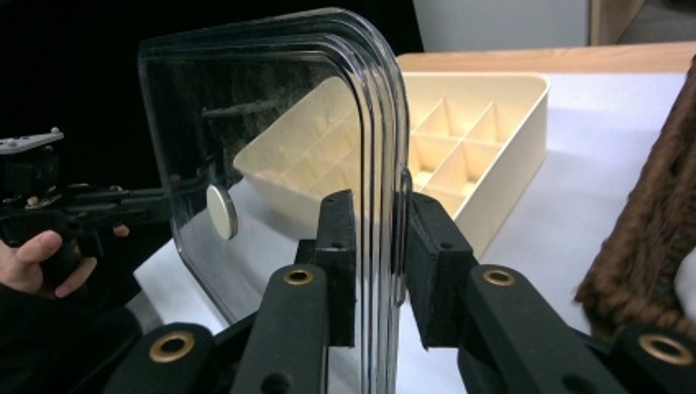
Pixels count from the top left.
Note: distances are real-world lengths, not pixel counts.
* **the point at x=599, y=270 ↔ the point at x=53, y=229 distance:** 15 inches
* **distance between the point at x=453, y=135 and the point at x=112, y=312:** 18 inches
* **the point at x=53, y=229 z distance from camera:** 12 inches
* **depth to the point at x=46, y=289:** 13 inches
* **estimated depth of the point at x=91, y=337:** 15 inches
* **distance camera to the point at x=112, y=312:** 16 inches
